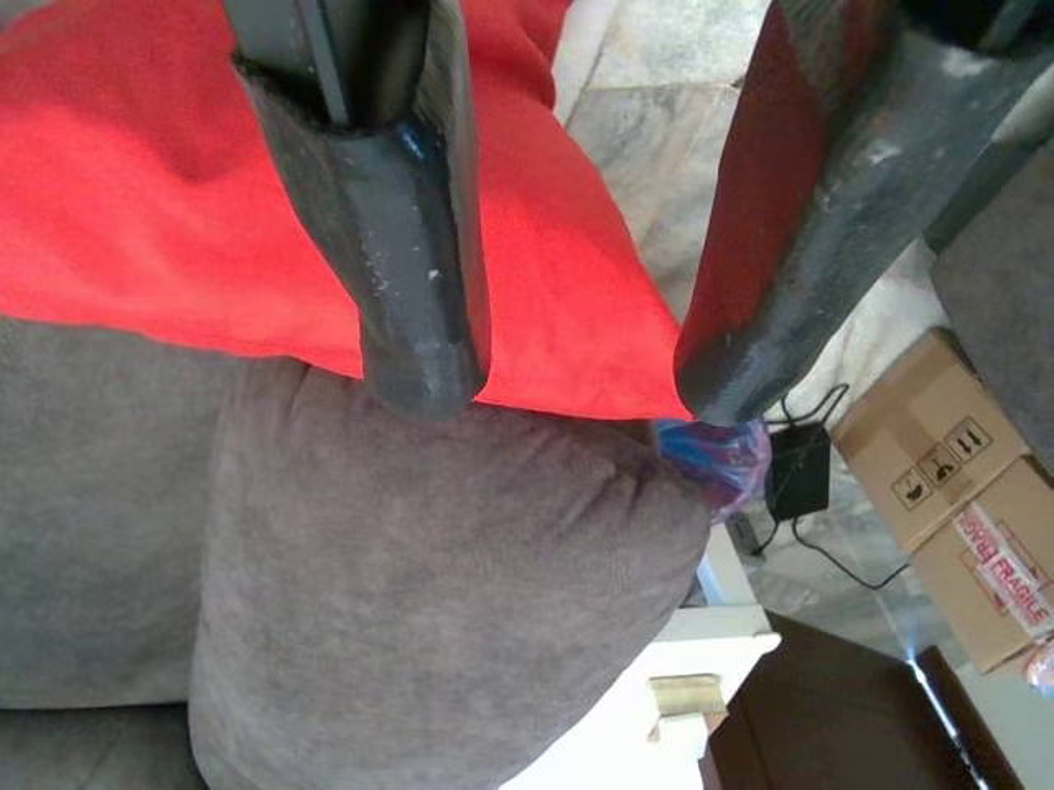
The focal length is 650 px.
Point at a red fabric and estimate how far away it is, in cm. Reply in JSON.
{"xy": [149, 221], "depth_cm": 21.6}
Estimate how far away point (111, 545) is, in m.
0.428
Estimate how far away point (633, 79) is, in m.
0.685
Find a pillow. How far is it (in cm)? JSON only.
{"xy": [430, 593], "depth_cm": 30.6}
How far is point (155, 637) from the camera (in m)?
0.520
